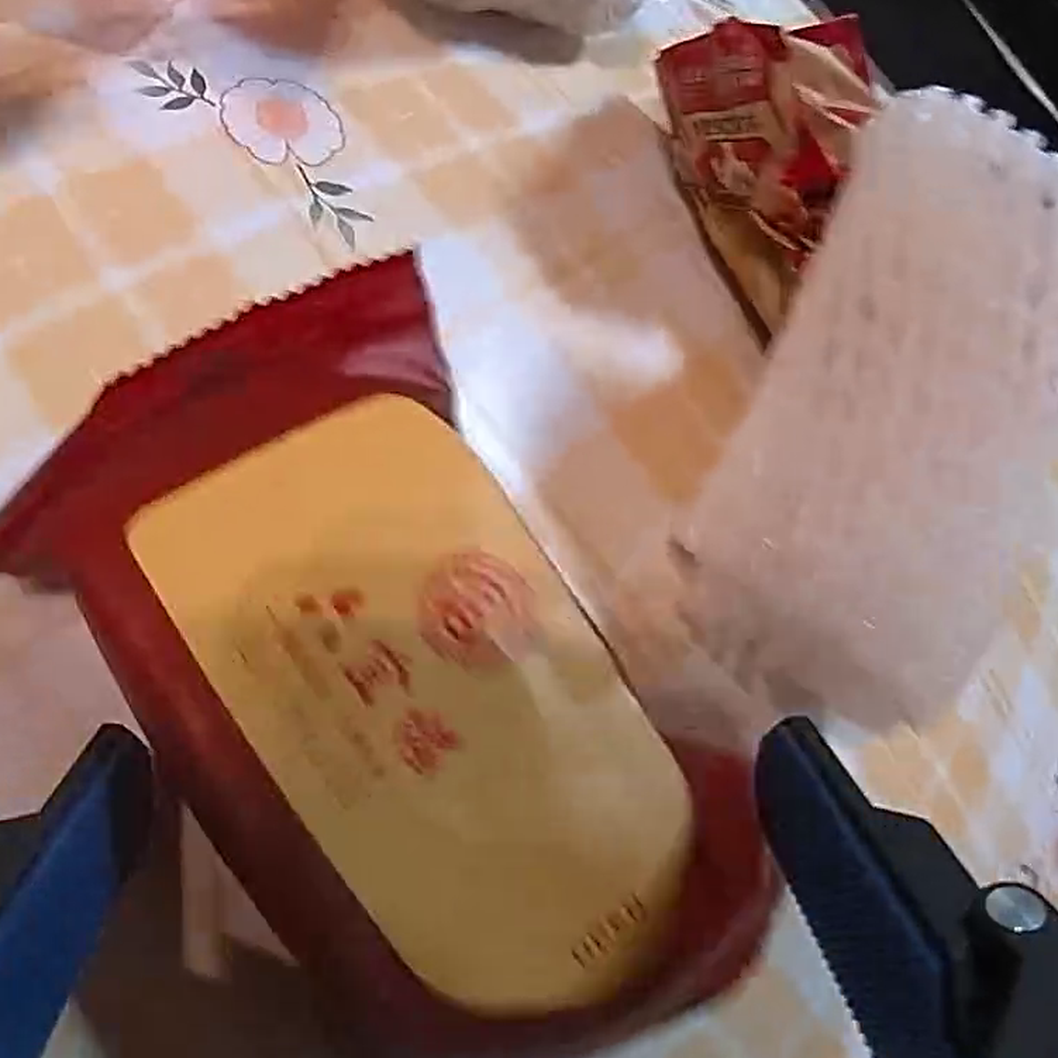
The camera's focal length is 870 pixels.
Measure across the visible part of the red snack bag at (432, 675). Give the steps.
True size ≈ 5.6 cm
Opposite edges: (203, 826), (567, 587)
Apparent size = √((567 − 203)² + (826 − 587)²) = 435 px
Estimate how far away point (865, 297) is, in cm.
15.3
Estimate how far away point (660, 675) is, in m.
0.17
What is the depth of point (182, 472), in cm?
10.9
